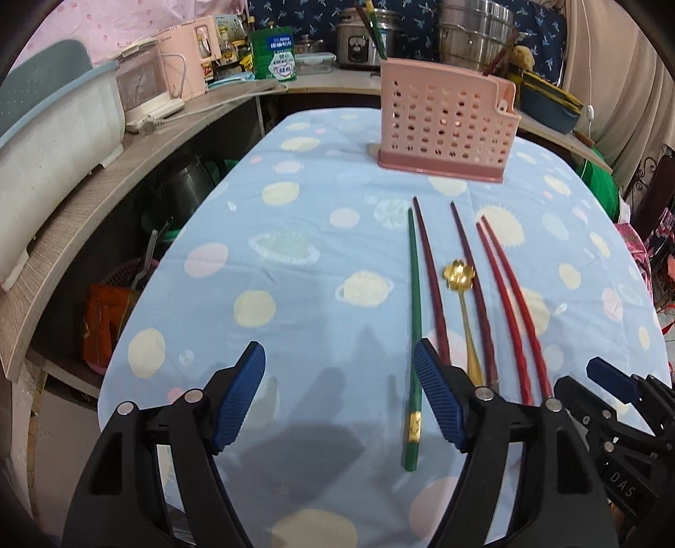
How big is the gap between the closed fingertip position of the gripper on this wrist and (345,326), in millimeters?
57

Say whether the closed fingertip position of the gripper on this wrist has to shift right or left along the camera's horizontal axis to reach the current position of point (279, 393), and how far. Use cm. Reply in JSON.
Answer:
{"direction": "left", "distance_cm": 3.9}

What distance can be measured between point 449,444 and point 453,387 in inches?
3.71

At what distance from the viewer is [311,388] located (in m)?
0.159

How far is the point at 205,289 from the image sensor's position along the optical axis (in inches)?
8.30

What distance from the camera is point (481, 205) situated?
0.878ft

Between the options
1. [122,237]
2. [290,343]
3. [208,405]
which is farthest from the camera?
[122,237]

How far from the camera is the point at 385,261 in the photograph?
0.223 m

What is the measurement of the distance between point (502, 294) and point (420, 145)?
0.206 meters

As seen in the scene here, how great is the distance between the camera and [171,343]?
178mm

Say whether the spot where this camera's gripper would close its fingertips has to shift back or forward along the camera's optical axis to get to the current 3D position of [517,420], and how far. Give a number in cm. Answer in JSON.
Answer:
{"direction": "back", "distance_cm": 7.1}

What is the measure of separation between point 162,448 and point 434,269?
0.266m

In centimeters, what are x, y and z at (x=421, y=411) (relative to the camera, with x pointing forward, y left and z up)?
(14.5, -5.4, -8.9)

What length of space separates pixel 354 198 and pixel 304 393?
0.206 m

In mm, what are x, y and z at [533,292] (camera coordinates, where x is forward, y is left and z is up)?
(193, -184, -18)

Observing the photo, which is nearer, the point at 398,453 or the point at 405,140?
the point at 398,453

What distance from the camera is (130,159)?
0.274 meters

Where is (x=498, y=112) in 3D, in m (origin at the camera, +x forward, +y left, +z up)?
(0.224, -0.193, 0.194)

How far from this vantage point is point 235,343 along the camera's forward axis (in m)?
0.179

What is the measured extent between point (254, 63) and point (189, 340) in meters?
0.750

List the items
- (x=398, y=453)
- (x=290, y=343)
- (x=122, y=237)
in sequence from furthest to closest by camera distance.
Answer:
(x=122, y=237)
(x=290, y=343)
(x=398, y=453)

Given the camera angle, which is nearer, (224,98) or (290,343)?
(290,343)

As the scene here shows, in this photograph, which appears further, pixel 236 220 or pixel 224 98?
pixel 224 98

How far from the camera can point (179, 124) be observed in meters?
0.343

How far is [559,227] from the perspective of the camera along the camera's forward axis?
24.5 cm

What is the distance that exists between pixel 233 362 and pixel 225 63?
0.971 metres

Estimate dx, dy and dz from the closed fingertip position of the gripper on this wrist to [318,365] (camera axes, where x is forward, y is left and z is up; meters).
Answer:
(0.039, 0.013, -0.028)
